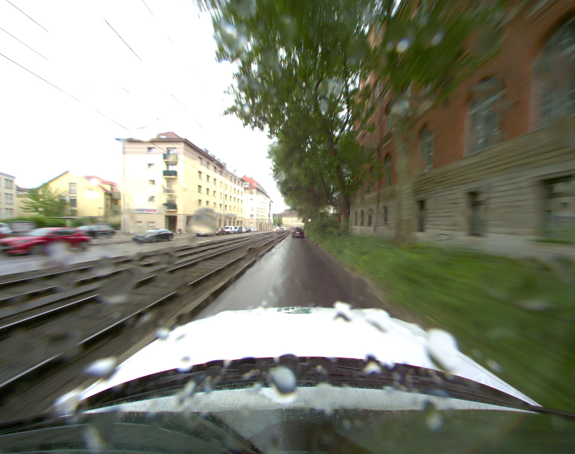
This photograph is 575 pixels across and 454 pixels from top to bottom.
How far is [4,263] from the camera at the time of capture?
9.34 meters

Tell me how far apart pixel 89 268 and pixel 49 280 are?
149 cm

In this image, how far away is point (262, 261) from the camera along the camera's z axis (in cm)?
979

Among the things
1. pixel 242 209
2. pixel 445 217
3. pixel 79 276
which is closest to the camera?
pixel 79 276

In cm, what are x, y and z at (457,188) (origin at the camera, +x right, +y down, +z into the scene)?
(742, -166, 964)

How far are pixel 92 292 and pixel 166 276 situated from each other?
193 centimetres

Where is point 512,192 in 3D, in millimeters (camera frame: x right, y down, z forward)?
(7327, -1080, 7134)

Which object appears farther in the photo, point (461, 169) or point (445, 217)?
point (445, 217)

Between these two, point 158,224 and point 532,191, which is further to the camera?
point 158,224

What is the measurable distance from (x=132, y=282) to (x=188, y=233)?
34.3 metres

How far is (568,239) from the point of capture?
3.71 ft

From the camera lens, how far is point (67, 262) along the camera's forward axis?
9823 mm

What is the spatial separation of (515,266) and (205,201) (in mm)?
47321

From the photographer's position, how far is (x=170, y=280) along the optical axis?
666 cm

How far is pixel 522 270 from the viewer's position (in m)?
2.45

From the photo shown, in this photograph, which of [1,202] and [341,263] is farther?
[1,202]

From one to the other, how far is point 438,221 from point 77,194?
62.1 meters

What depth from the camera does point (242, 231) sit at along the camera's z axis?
5478 centimetres

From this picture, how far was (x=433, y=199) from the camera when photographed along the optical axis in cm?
1142

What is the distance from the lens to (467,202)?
9343 mm

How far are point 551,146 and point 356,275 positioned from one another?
256 inches

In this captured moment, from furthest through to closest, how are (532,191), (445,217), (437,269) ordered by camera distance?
(445,217) → (532,191) → (437,269)

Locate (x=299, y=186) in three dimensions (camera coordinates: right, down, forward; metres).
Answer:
(1.20, -6.02, 33.46)
